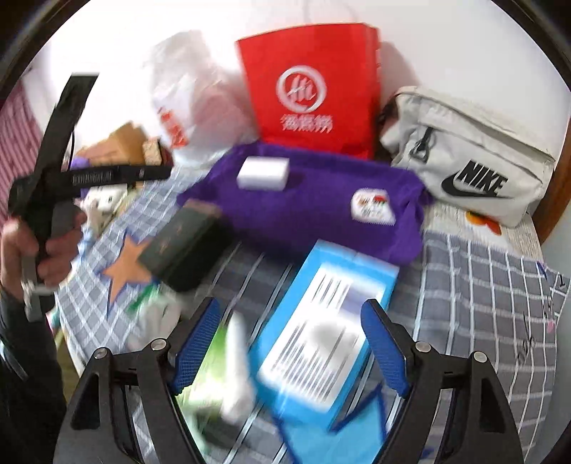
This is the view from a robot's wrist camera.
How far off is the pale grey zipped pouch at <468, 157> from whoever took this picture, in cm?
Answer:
23.3 cm
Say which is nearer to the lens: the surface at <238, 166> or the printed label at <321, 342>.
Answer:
the printed label at <321, 342>
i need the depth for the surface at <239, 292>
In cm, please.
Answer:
26.5 cm
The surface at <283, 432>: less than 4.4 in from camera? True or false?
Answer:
false
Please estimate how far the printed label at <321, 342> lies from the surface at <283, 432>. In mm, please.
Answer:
110 mm
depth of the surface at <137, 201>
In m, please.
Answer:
0.443 m
